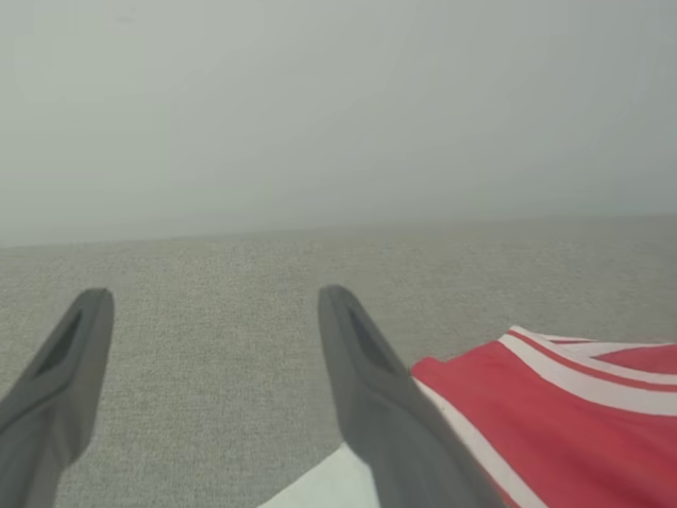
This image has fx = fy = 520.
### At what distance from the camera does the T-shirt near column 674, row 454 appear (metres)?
Close to 0.229 metres.

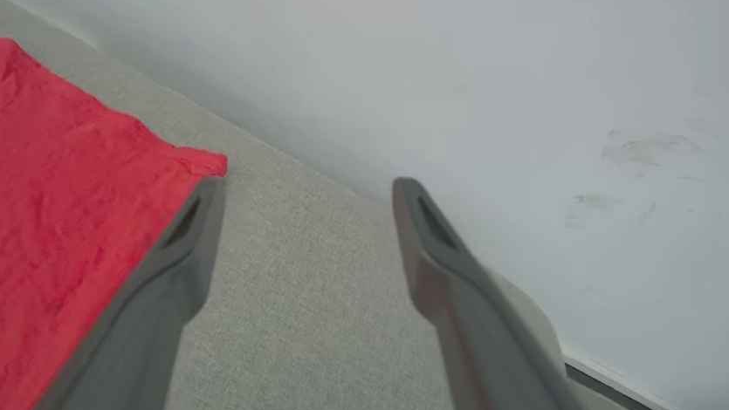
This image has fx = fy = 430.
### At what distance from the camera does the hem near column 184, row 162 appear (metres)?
Close to 0.354 metres.

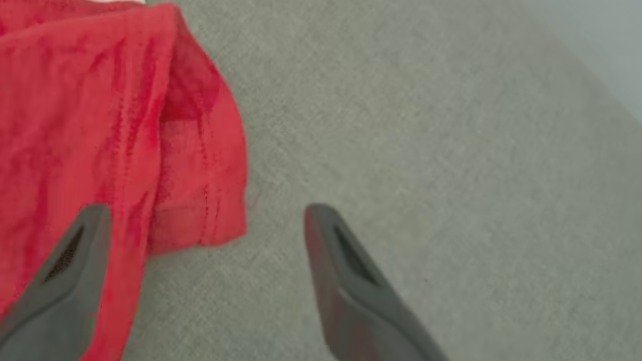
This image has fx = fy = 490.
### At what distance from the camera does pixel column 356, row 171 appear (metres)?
Close to 0.250 metres.

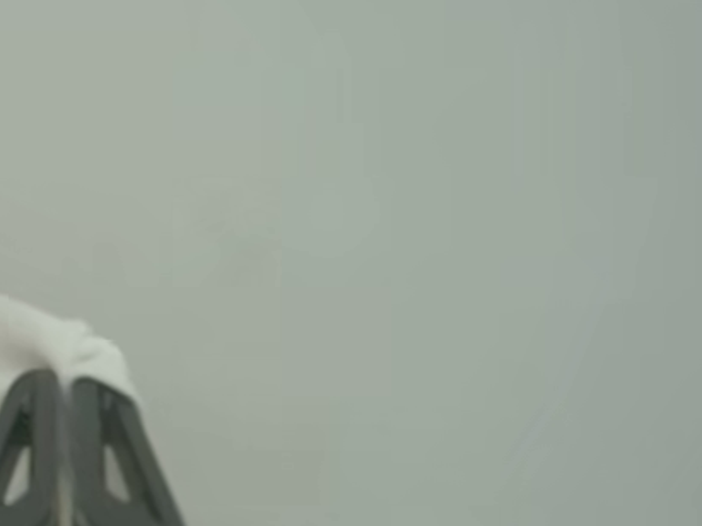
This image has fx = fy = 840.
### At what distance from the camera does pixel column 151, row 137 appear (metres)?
Close to 0.343 metres.

